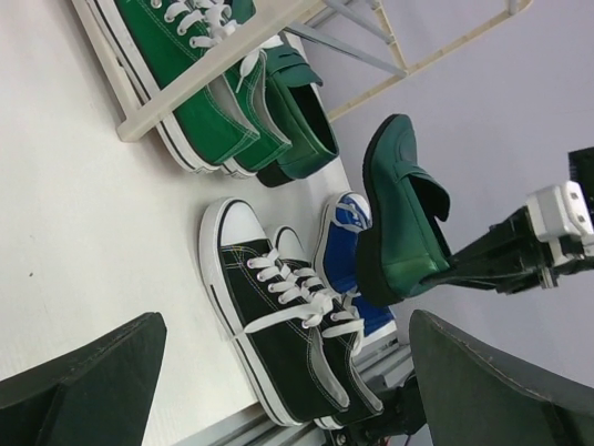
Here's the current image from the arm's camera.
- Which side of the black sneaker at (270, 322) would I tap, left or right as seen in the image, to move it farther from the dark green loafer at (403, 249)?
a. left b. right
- b
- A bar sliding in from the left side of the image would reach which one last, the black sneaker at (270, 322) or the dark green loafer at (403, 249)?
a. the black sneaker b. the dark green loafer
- b
